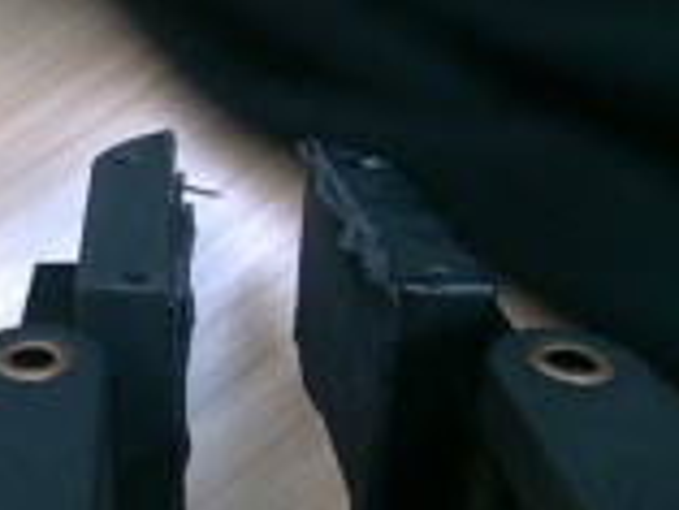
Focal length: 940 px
- Ranking the spot at x=395, y=309 and the spot at x=235, y=477 by distance from the camera, which comes out farther?
- The spot at x=235, y=477.
